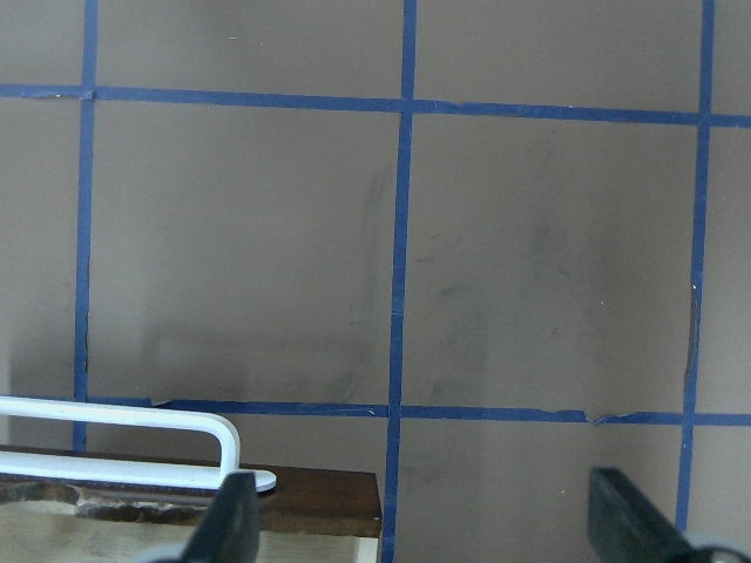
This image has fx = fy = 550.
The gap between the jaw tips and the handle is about 8.5 inches.
